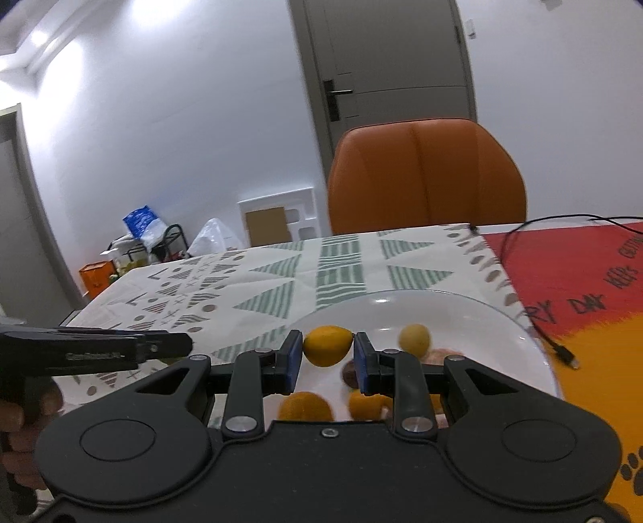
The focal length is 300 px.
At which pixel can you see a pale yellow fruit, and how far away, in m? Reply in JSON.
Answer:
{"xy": [416, 339], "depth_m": 0.222}

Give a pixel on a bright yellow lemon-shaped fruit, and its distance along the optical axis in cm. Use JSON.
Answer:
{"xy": [328, 350], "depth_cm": 12.7}

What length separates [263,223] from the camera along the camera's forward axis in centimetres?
173.9

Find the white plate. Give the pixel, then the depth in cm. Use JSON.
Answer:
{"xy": [502, 322], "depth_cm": 19.7}

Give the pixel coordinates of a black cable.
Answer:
(563, 353)

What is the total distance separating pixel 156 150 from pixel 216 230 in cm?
73.1

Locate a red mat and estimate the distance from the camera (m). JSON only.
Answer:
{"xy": [563, 273], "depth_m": 0.289}

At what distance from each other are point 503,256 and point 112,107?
2357 millimetres

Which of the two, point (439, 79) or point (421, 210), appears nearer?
point (421, 210)

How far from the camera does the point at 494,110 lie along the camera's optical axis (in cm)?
115.0

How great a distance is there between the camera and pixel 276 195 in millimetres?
1679

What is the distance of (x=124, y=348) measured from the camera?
0.135 m

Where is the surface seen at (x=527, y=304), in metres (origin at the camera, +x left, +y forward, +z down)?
(-0.207, 0.264, 0.041)

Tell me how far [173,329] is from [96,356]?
219 millimetres

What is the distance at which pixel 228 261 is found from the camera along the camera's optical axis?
1.584ft

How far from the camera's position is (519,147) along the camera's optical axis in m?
1.017

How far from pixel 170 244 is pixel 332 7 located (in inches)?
69.52

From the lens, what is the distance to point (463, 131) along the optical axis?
0.640 meters

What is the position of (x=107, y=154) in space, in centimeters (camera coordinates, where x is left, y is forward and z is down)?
(162.2, 163.5, -81.2)

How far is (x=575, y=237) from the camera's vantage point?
349 millimetres

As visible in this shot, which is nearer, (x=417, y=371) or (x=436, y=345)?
(x=417, y=371)

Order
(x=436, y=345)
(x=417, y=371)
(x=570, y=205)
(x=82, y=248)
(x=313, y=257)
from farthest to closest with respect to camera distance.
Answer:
(x=82, y=248), (x=570, y=205), (x=313, y=257), (x=436, y=345), (x=417, y=371)
